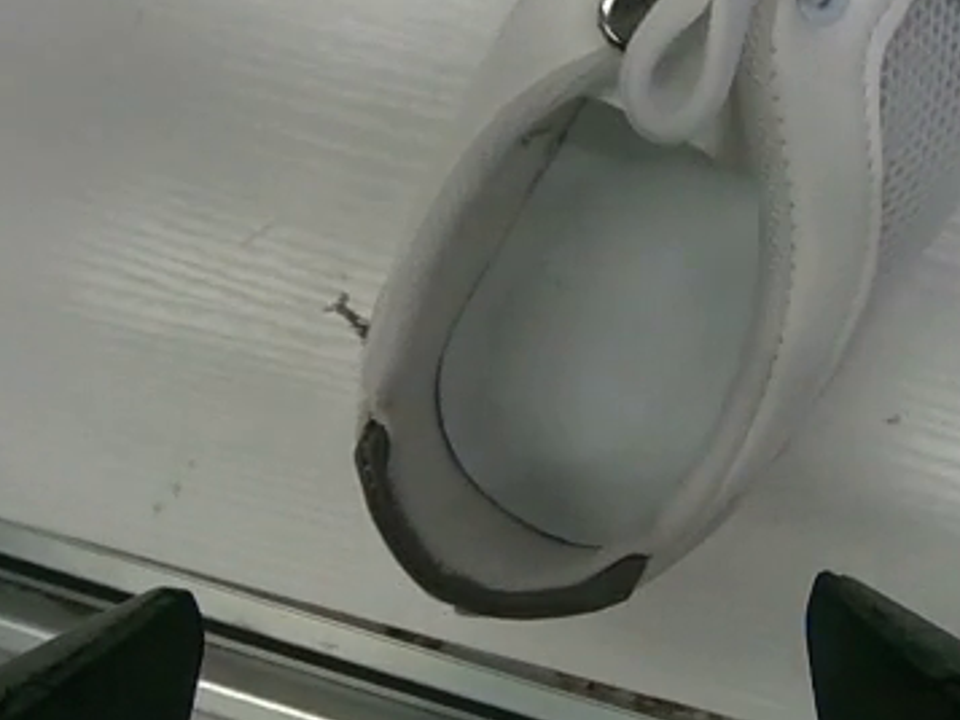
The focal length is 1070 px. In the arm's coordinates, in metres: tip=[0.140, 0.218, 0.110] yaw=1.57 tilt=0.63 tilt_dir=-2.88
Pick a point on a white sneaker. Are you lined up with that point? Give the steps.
White sneaker: at (625, 299)
Spot straight below the gripper: (514, 581)
Gap right in the image ≈ 0.008 m
Gap up in the image ≈ 0.033 m
Image right, in the arm's axes = (cos(yaw), sin(yaw)) = (cos(1.57), sin(1.57)) = (0.001, 1.000)
Image up, in the arm's axes = (-sin(yaw), cos(yaw)) = (-1.000, 0.001)
Move = gap right × image right + gap up × image up = 0.008 × (0.001, 1.000) + 0.033 × (-1.000, 0.001) = (-0.033, 0.008) m
New position = tip + move = (0.140, 0.218) + (-0.033, 0.008) = (0.107, 0.226) m
Length of the move = √((-0.033)² + 0.008²) = 0.034 m
Lined up (within 0.02 m)? 0.034 ≥ 0.02, so no
